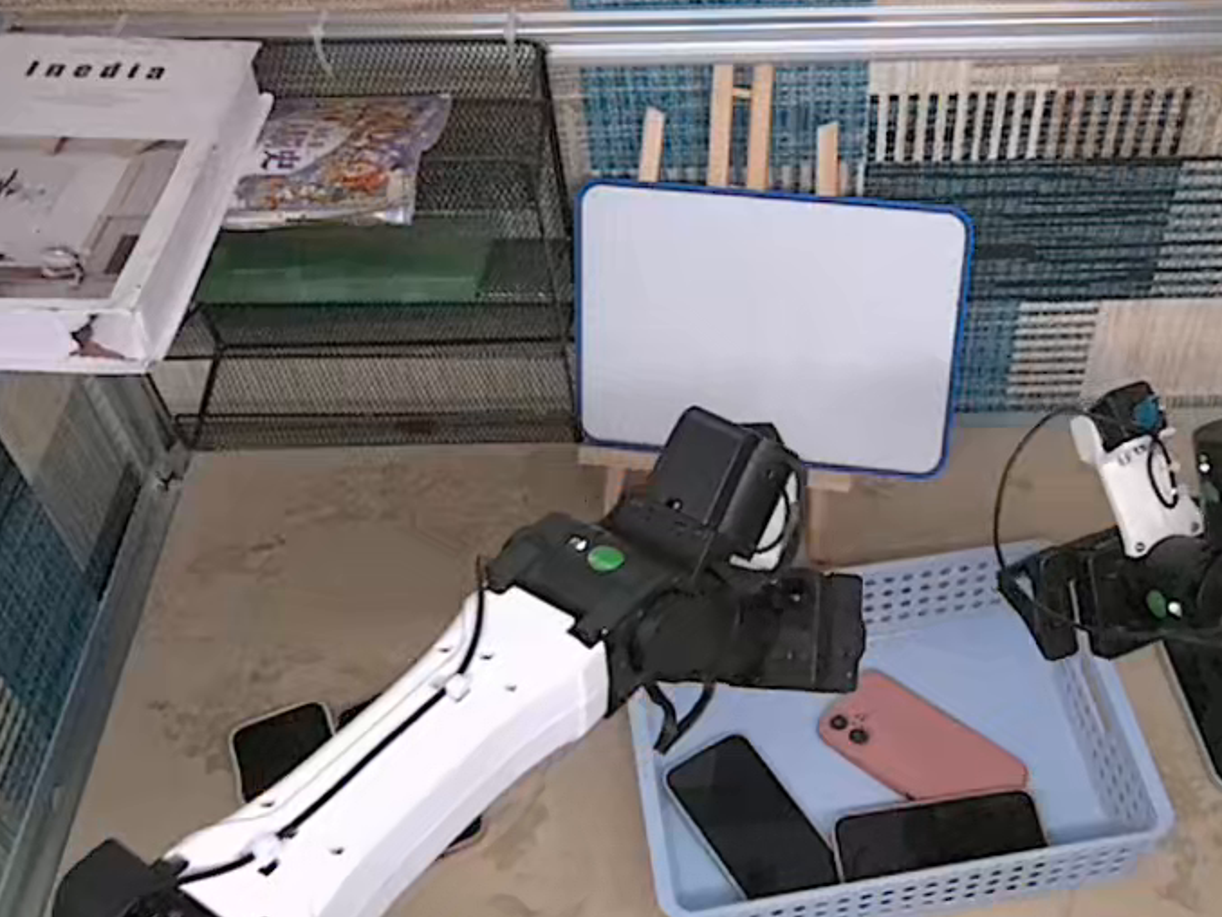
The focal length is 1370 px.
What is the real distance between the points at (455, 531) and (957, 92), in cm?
53.7
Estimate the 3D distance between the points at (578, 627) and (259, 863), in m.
0.153
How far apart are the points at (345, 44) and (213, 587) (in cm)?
45.5
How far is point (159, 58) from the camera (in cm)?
86.2
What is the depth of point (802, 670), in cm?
73.8
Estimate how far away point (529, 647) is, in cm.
55.4
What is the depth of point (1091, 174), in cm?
108.3
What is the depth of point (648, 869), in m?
0.869
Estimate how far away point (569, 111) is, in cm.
102.0
